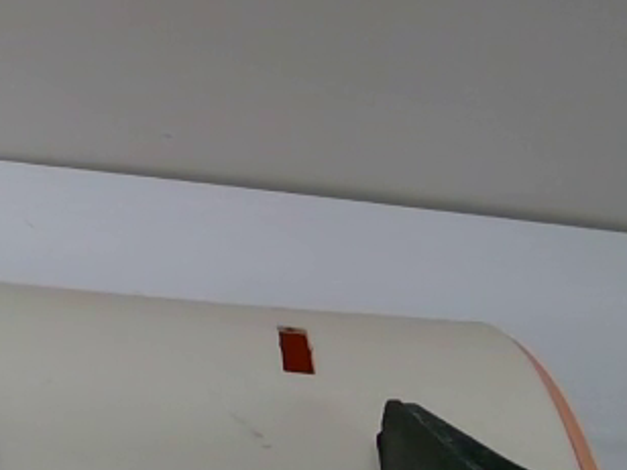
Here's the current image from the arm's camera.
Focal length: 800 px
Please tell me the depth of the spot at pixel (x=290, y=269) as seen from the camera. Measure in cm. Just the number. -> 53.4
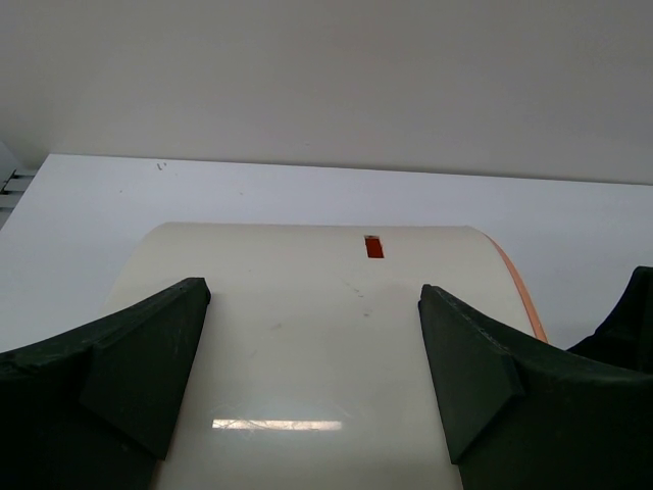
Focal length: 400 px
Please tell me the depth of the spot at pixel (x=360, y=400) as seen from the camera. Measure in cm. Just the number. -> 13.1
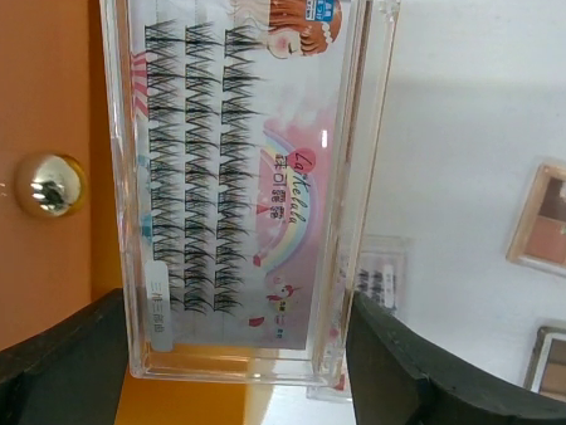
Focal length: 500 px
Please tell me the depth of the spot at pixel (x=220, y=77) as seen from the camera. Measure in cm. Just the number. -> 10.9
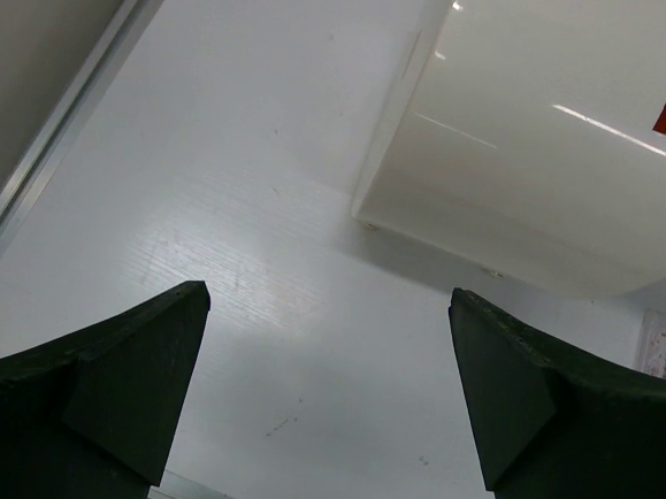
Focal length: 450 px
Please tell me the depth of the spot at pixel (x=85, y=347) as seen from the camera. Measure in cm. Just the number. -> 8.8
